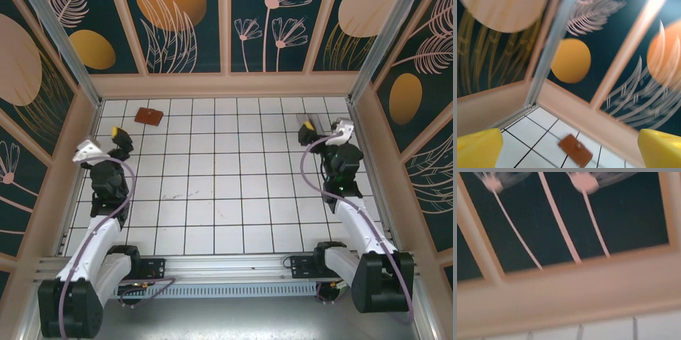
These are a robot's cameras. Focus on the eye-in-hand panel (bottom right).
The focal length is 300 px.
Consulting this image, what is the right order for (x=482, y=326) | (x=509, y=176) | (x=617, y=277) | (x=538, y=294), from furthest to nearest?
(x=482, y=326)
(x=538, y=294)
(x=617, y=277)
(x=509, y=176)

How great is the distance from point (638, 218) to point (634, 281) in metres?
0.12

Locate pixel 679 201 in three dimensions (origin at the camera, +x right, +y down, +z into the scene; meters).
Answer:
(0.176, -0.087, 0.463)

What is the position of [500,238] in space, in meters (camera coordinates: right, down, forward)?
(-0.118, -0.030, 0.549)

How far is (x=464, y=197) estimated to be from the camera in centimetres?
52.9

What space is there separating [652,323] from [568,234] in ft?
0.69

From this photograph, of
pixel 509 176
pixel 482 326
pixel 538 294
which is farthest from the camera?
pixel 482 326

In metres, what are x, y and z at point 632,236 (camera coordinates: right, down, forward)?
(0.108, -0.032, 0.502)

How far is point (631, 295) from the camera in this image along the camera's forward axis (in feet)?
1.80

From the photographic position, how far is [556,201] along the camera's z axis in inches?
19.75

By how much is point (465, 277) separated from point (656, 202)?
381 millimetres

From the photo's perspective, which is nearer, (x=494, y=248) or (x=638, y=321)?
(x=638, y=321)

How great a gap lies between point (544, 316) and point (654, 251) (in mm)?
252

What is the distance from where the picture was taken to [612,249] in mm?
518

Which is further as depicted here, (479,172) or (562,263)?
(562,263)

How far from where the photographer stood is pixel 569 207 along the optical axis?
0.50m

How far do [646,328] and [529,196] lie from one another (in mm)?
292

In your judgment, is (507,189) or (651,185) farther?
(507,189)

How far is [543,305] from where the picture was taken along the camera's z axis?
1.939 ft

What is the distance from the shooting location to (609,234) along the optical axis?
0.51 metres

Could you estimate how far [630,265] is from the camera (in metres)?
0.52

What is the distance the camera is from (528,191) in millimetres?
503

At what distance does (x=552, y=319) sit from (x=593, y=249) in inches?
6.63
